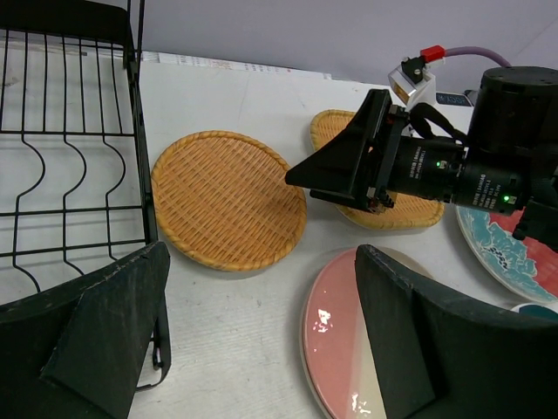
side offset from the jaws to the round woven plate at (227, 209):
left: 5 centimetres
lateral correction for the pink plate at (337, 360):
right
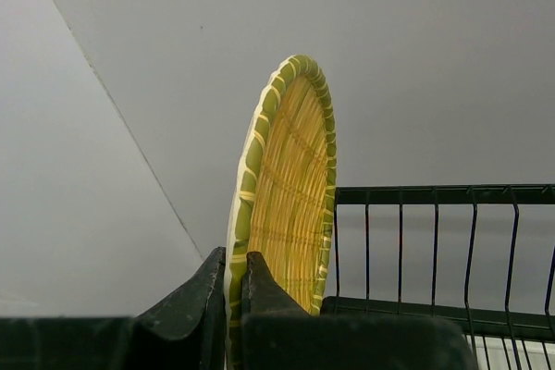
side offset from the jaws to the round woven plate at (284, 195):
right: 2 centimetres
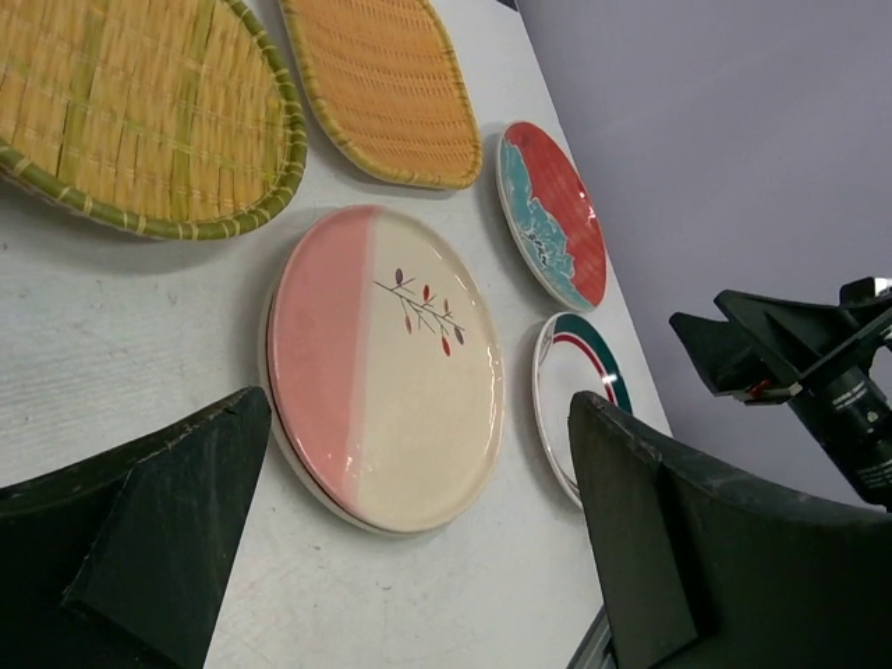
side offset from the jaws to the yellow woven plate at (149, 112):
left: 13 centimetres
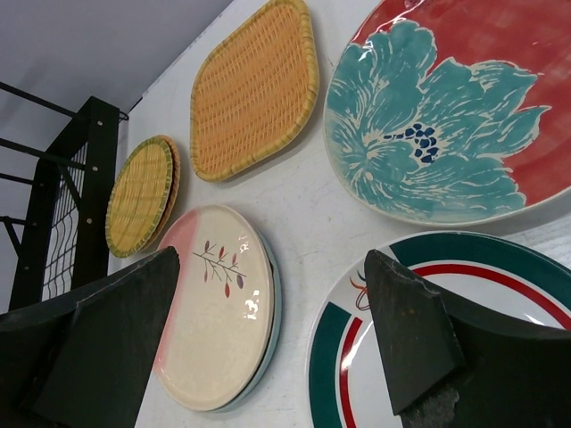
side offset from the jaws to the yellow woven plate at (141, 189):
left: 21 centimetres
